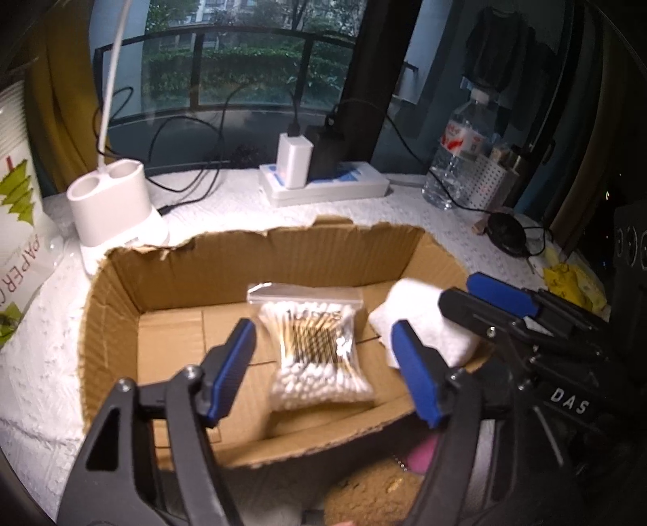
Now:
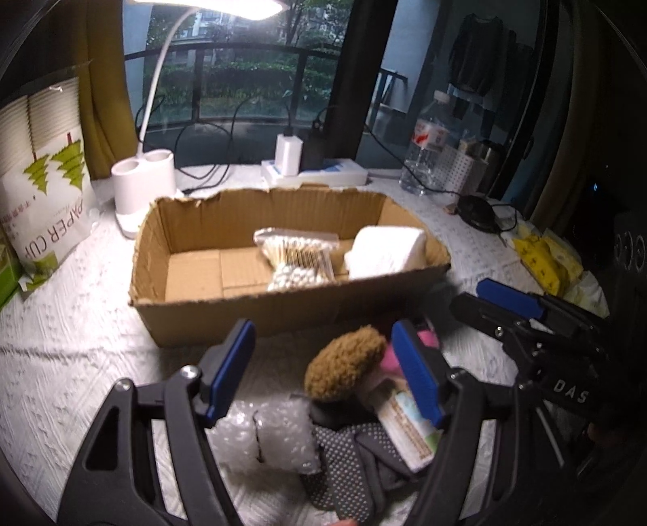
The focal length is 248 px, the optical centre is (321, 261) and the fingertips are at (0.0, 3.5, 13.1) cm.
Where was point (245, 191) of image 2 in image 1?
[231, 233]
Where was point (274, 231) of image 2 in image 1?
[275, 288]
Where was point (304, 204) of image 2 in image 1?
[318, 247]
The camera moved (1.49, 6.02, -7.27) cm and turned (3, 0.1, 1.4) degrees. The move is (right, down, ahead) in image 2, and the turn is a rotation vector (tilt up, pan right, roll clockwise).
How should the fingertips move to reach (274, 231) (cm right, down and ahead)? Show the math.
Match in image 1: (275, 288)
Lens distortion: small
Corrected for the turn = (275, 288) rotated by (-3, -0.1, -1.4) degrees = (275, 302)
Disparity in y = 302 - 231 = 71 px
Pixels from centre = 302 - 261 = 41 px
Depth = (focal length · move down - pixels from centre · move ahead) / disparity = (248 · 6.02 - 41 · (-7.27)) / 71 = (1492.96 - (-298.07)) / 71 = 1791.03 / 71 = 25.2 cm
Right of the camera = (x - centre x) · depth / focal length = (274 - 321) · 25.2 / 248 = -4.8 cm
Down from the camera = (y - centre y) · depth / focal length = (231 - 261) · 25.2 / 248 = -3.0 cm
From the fingertips = (right, down, depth) - fingertips = (-4.8, -3.0, 25.2) - (0.0, 3.5, 13.1) = (-4.8, -6.5, 12.1) cm
Would the fingertips close on that exact spot? no
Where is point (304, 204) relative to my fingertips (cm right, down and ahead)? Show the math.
Match in image 1: (318, 247)
Lens distortion: small
Corrected for the turn = (318, 247) rotated by (-3, -0.1, -1.4) degrees = (317, 260)
Disparity in y = 260 - 204 = 56 px
Pixels from centre = 260 - 261 = -1 px
Depth = (focal length · move down - pixels from centre · move ahead) / disparity = (248 · 6.02 - (-1) · (-7.27)) / 56 = (1492.96 - 7.27) / 56 = 1485.69 / 56 = 26.5 cm
Right of the camera = (x - centre x) · depth / focal length = (304 - 321) · 26.5 / 248 = -1.8 cm
Down from the camera = (y - centre y) · depth / focal length = (204 - 261) · 26.5 / 248 = -6.1 cm
From the fingertips = (right, down, depth) - fingertips = (-1.8, -6.1, 26.5) - (0.0, 3.5, 13.1) = (-1.8, -9.6, 13.4) cm
Would the fingertips close on that exact spot? no
